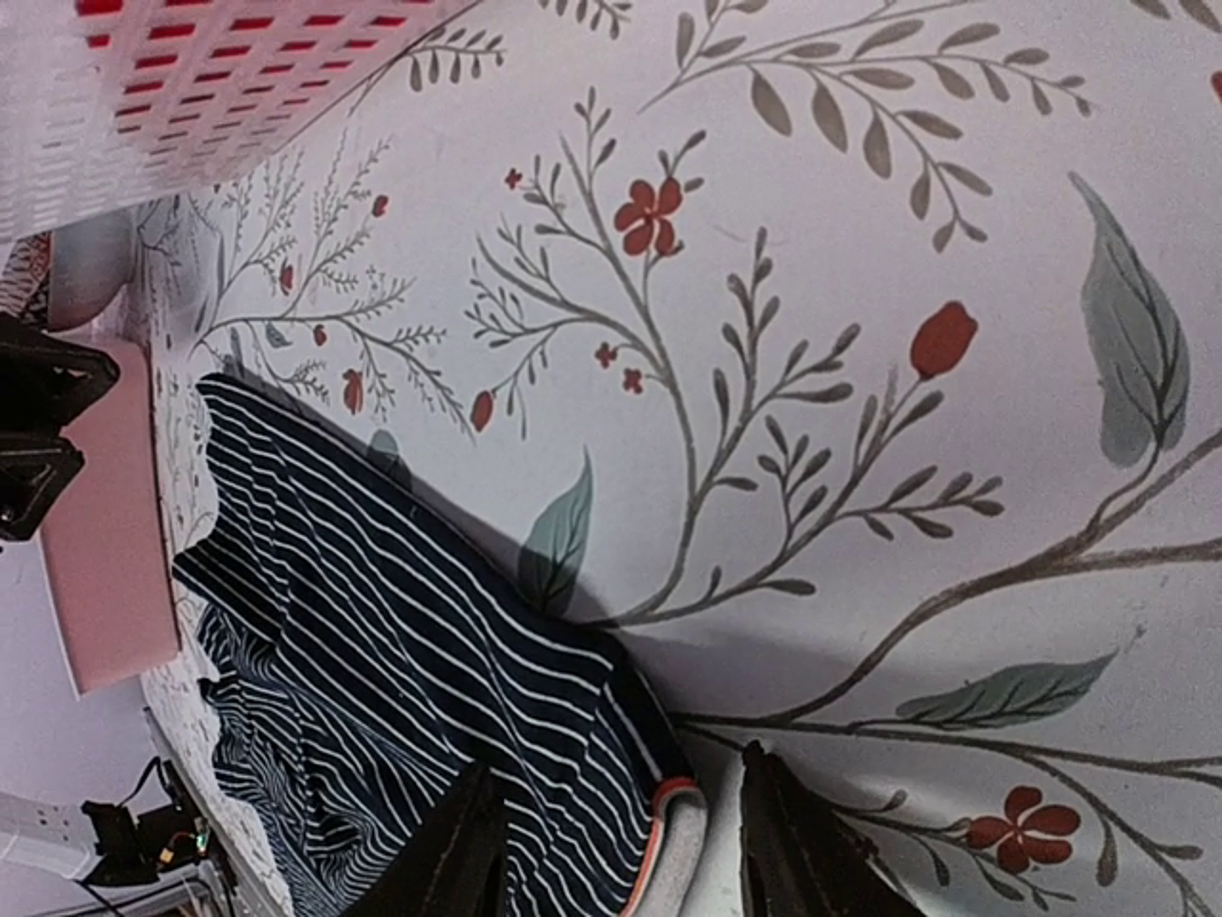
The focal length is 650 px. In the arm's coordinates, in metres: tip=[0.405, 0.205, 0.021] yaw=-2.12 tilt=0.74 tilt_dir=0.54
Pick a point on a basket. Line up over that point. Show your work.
Basket: pixel (134, 100)
Going straight down, the gripper lands at: (634, 780)
Offset right in the image ≈ -0.069 m
Offset up in the image ≈ 0.119 m
Image right, in the arm's axes = (cos(yaw), sin(yaw)) = (cos(-2.12), sin(-2.12)) = (-0.522, -0.853)
Image up, in the arm's axes = (-sin(yaw), cos(yaw)) = (0.853, -0.522)
Move = offset right × image right + offset up × image up = -0.069 × (-0.522, -0.853) + 0.119 × (0.853, -0.522) = (0.138, -0.003) m
Goal = tip + move = (0.405, 0.205) + (0.138, -0.003) = (0.543, 0.202) m
Distance to move = √(0.138² + (-0.003)²) = 0.138 m
Lined up before moving (within 0.02 m)? 0.138 ≥ 0.02, so no
